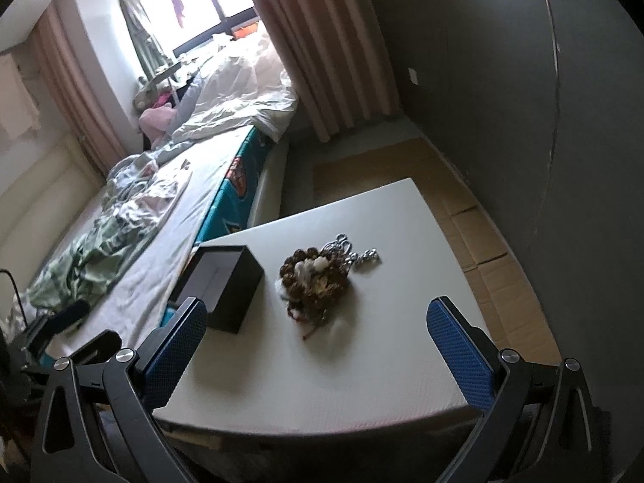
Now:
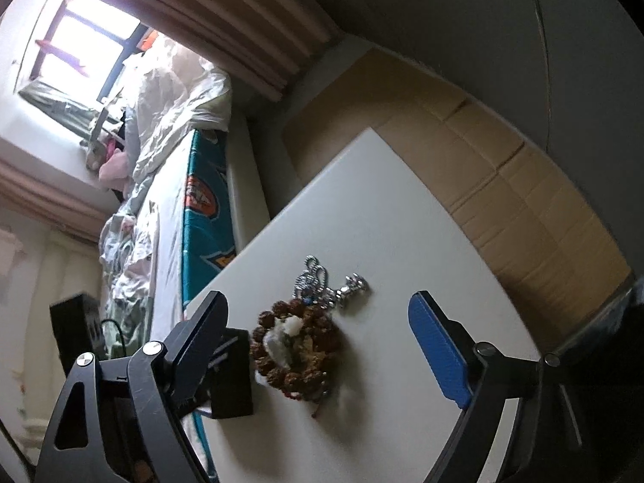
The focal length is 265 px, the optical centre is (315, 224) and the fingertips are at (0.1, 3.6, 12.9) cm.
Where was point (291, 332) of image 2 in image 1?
[317, 267]
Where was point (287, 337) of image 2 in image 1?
[313, 269]
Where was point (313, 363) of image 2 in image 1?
[327, 290]
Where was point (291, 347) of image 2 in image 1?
[312, 277]
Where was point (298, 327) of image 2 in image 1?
[324, 265]
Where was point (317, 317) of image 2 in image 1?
[338, 264]
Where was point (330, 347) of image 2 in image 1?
[343, 283]
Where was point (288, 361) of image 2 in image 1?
[307, 283]
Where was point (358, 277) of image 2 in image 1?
[375, 252]
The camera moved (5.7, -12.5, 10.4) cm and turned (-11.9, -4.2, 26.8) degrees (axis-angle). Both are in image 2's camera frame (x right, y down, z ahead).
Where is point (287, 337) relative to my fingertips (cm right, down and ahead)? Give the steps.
Match in image 1: (313, 269)
Lens distortion: small
With the camera's turn undone = (313, 269) rotated by (11.9, 4.2, -26.8) degrees = (339, 207)
Disparity in y = 207 − 337 = -130 px
Pixels from centre = 207 − 224 = -17 px
Depth = (focal length × move down − pixels from centre × move ahead) / disparity = (265 × (-12.5) − (-17) × 10.4) / (-130) = (-3312.5 − (-176.8)) / (-130) = -3135.7 / (-130) = 24.1 cm
Right of the camera ≈ -2.7 cm
Down from the camera ≈ 10.9 cm
Offset = (right, down, depth) − fingertips = (-2.7, 10.9, 24.1) − (0.1, 3.6, 12.9) = (-2.8, 7.3, 11.2) cm
Between the fingers? no
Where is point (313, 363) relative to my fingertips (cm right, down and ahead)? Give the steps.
Match in image 1: (327, 290)
Lens distortion: too large to triangulate
Depth ≈ 20.5 cm
Right of the camera ≈ -0.1 cm
Down from the camera ≈ 11.9 cm
Offset = (right, down, depth) − fingertips = (-0.1, 11.9, 20.5) − (0.1, 3.6, 12.9) = (-0.2, 8.3, 7.6) cm
Between the fingers? no
